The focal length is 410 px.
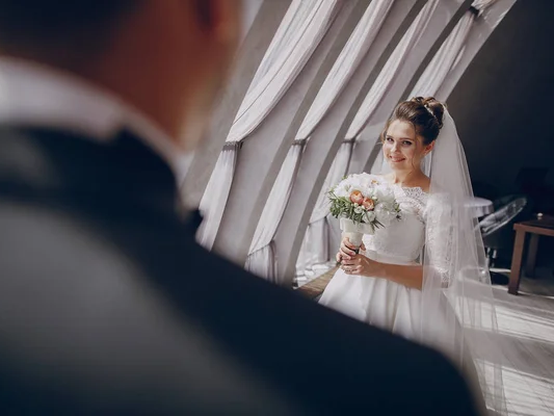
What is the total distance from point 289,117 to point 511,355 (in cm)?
267

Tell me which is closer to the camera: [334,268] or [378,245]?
[378,245]

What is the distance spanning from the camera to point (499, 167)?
7846 mm

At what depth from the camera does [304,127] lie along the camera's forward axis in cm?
469

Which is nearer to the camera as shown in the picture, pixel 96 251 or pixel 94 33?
pixel 96 251

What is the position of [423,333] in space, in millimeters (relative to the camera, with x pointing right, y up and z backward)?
(716, -613, -2003)

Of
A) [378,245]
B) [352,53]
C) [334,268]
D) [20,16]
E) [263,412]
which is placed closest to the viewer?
[263,412]

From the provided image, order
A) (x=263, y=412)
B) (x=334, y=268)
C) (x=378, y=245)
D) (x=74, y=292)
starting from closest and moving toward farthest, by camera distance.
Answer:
(x=263, y=412) → (x=74, y=292) → (x=378, y=245) → (x=334, y=268)

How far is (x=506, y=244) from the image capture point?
534 cm

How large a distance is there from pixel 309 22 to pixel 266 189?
1419mm

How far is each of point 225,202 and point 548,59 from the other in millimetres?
7117

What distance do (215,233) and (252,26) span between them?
178 centimetres

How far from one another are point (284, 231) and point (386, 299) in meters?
2.64

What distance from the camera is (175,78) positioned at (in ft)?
3.31

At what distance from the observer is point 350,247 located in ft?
6.43

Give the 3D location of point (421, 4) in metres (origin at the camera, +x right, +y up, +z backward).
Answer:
(1.52, 2.14, -4.32)

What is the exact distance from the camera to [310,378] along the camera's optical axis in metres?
0.37

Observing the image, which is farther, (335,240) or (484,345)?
(335,240)

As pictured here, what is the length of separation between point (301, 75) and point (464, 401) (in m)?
3.49

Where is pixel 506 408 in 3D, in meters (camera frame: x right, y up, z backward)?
(1.39, -1.21, -2.48)

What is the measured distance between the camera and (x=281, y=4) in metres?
2.40

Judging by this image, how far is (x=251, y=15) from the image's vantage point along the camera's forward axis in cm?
227

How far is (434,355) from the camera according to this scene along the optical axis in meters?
0.39
